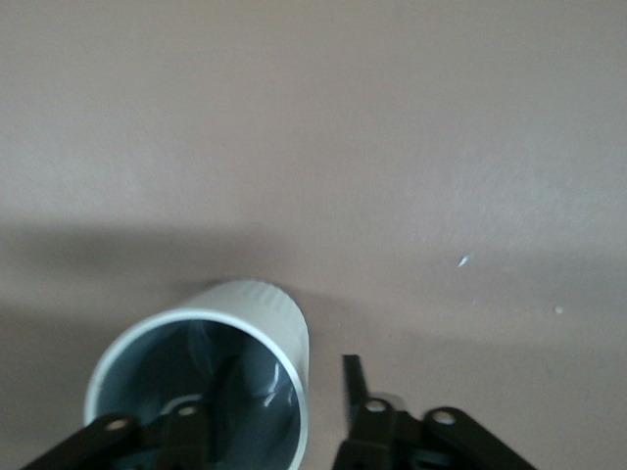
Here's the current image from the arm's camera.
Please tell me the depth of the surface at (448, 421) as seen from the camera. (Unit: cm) 10.4 cm.
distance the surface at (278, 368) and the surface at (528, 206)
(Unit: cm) 17.3 cm.
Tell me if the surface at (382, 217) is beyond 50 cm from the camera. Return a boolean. False
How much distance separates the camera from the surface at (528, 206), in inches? 8.8 in.
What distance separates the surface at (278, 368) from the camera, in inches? 8.3 in.
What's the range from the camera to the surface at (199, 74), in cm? 22.5 cm.
